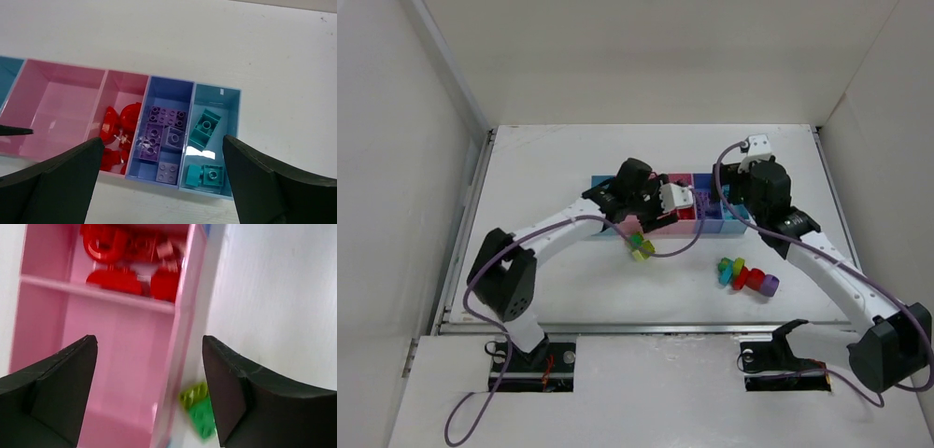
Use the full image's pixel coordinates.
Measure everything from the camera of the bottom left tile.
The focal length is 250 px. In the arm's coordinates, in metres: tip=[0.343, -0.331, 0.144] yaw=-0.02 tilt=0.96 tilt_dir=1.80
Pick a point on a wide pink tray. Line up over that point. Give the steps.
Wide pink tray: at (114, 349)
Spot straight below the gripper: (172, 335)
Offset right in the picture ≈ -0.091 m
Offset up in the picture ≈ -0.021 m
Picture right, in the arm's axes = (cos(yaw), sin(yaw)) = (cos(-0.02), sin(-0.02)) = (1.000, -0.020)
Picture up, in the arm's axes = (-sin(yaw), cos(yaw)) = (0.020, 1.000)
Move = offset right × picture right + offset up × picture up = -0.091 × (1.000, -0.020) + (-0.021) × (0.020, 1.000) = (-0.091, -0.019) m
Goal = tip + move = (0.343, -0.331) + (-0.091, -0.019) = (0.252, -0.350) m
Distance to move = √((-0.091)² + (-0.019)²) = 0.093 m
Lined up before the move (within 0.02 m)? 0.093 ≥ 0.02, so no
